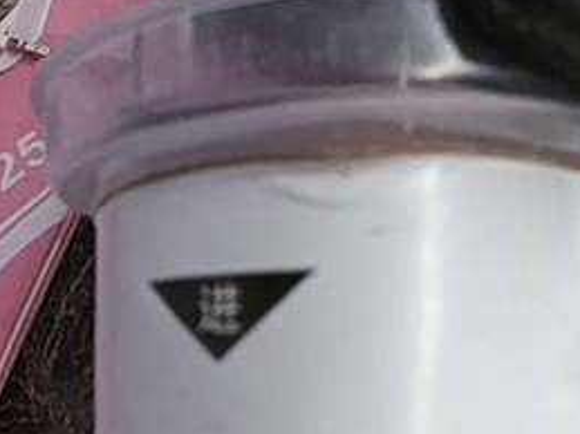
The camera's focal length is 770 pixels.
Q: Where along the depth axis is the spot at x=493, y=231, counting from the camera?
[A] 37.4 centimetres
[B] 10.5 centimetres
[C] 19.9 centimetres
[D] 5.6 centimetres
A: [D] 5.6 centimetres
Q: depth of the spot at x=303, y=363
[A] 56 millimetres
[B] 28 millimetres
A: [A] 56 millimetres
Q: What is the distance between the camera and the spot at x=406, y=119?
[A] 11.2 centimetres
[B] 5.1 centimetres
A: [B] 5.1 centimetres
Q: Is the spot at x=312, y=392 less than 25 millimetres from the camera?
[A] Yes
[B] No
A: [B] No
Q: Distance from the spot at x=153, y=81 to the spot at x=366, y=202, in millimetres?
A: 19 millimetres
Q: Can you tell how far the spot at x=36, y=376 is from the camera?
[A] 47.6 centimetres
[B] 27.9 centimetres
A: [B] 27.9 centimetres
